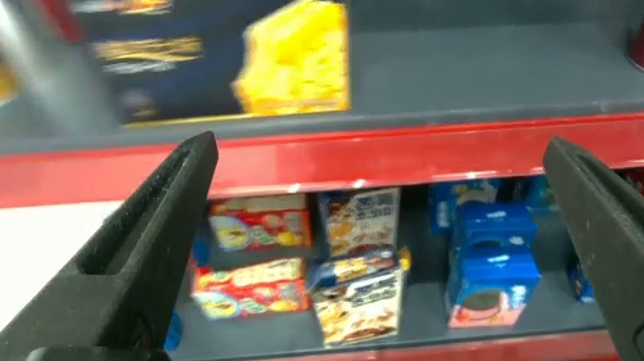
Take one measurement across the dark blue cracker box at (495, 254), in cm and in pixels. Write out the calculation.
True size ~ 17.2 cm
Edges: (491, 325), (498, 204)
Size in pixels = sqrt((498 - 491)**2 + (325 - 204)**2) = 121 px
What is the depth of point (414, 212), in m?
0.738
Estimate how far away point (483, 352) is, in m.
0.595
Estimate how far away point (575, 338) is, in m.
0.603
